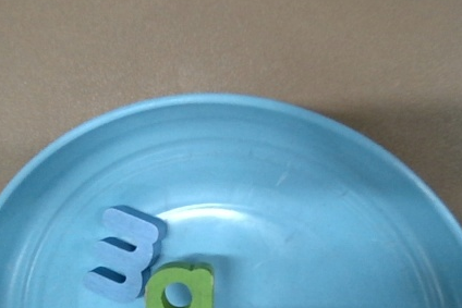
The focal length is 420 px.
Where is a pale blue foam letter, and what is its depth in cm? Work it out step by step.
Position in the image: (124, 254)
Edge pixels: (113, 300), (137, 210)
Apparent size = √((137 - 113)² + (300 - 210)²) = 93 px
Physical size ≈ 3.8 cm
Depth = focal length × physical size / apparent size = 420 × 3.8 / 93 = 17.2 cm
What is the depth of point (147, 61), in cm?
16.3
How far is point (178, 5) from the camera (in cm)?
15.8
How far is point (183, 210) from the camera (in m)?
0.166
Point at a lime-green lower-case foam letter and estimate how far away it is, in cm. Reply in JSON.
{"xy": [179, 298], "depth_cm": 16.7}
